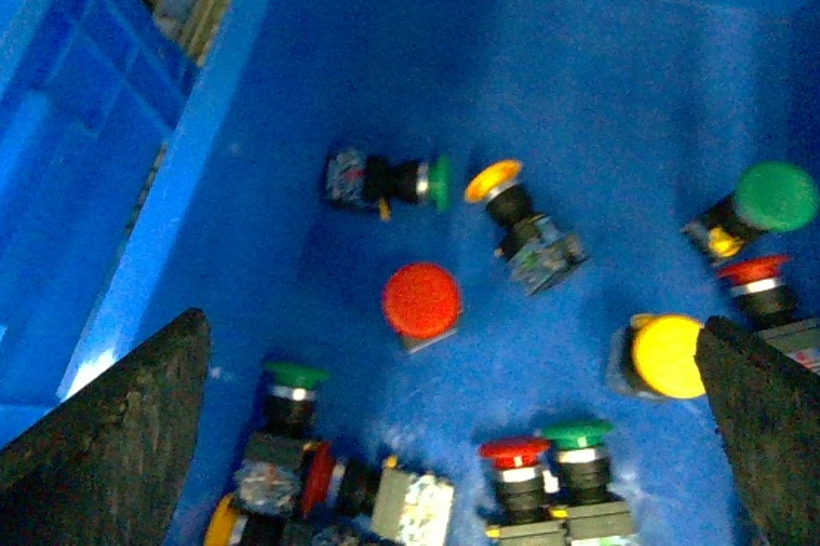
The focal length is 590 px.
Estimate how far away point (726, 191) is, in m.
0.384
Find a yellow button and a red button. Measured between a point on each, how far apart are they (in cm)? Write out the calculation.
Yellow button: pixel (666, 354), depth: about 28.6 cm
Red button: pixel (422, 299), depth: about 29.4 cm
Offset across the image: about 12.1 cm
Depth offset = 29.4 - 28.6 = 0.8 cm
Total distance = sqrt(offset across the image^2 + depth offset^2) = sqrt(12.1^2 + 0.8^2) = 12.1 cm
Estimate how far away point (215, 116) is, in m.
0.227
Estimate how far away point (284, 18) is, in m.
0.266
